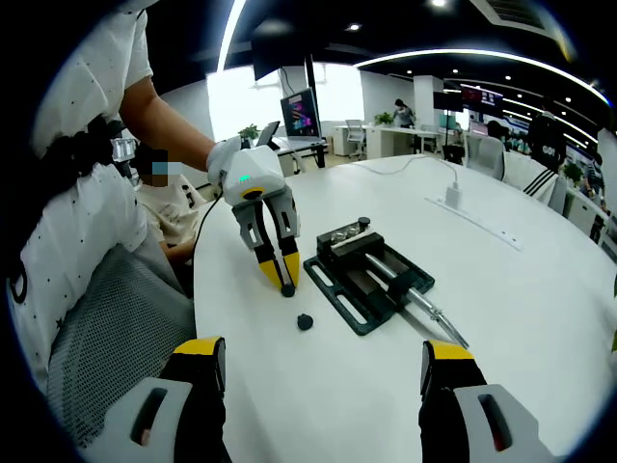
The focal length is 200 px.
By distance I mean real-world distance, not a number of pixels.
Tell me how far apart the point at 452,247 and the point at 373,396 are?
28.5 centimetres

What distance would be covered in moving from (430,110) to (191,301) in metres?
4.912

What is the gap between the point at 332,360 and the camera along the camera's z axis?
0.187 meters

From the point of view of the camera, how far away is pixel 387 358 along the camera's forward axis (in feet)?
0.589

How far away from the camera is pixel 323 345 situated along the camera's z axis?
0.665ft

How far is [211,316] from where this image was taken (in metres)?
0.244

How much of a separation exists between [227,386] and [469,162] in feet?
7.339

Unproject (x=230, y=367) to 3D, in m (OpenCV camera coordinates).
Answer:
(-0.095, 0.135, 0.183)

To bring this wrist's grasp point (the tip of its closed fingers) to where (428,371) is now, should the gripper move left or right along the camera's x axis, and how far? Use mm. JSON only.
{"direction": "right", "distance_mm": 69}

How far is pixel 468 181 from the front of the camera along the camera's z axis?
60.1cm

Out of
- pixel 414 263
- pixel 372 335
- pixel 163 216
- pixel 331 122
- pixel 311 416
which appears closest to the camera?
pixel 311 416

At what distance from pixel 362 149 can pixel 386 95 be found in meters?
2.146

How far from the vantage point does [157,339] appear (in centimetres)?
18.0

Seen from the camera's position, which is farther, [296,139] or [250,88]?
[250,88]

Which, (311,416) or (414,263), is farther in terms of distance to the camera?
(414,263)

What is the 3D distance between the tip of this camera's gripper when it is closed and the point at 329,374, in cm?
8.3

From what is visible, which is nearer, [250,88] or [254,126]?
[254,126]

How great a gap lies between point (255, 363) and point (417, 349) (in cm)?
17.5

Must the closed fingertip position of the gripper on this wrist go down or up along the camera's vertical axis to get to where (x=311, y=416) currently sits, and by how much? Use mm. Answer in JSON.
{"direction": "down", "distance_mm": 94}

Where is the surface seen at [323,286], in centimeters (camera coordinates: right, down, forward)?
(0.8, 5.6, 26.8)

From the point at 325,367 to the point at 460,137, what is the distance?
4.085 metres

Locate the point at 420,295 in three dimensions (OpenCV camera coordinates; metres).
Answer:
(0.111, 0.054, 0.195)

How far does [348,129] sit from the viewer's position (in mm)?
3612

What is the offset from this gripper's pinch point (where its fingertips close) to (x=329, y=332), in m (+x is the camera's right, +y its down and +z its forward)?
(0.010, 0.037, 0.091)

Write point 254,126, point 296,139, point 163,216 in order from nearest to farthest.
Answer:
point 163,216 < point 296,139 < point 254,126

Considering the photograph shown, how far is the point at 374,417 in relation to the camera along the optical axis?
13.0cm

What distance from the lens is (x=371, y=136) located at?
123.58 inches
